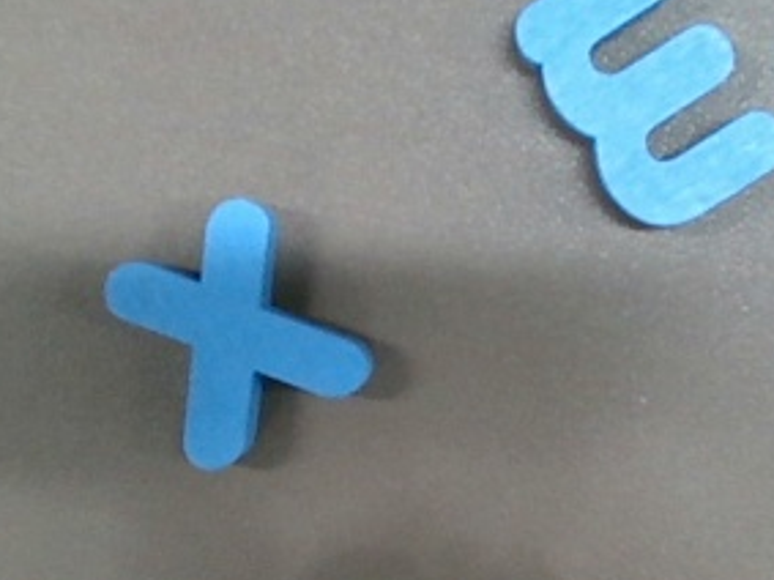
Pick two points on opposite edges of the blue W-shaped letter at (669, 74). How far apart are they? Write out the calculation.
Physical span ≈ 2.3 cm
Endpoints: (581, 130), (727, 39)
Span in pixels = √((727 − 581)² + (130 − 39)²) = 172 px
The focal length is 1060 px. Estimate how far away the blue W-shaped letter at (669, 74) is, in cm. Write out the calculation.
Depth = focal length × physical span ÷ span in pixels = 1060 × 2.3 ÷ 172 = 14.2 cm
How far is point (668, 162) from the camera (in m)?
0.14
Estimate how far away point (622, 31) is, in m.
0.14
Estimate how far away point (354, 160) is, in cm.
14.9
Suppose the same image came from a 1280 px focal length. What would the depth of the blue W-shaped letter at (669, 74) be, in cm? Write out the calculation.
Depth = focal length × physical span ÷ span in pixels = 1280 × 2.3 ÷ 172 = 17.1 cm
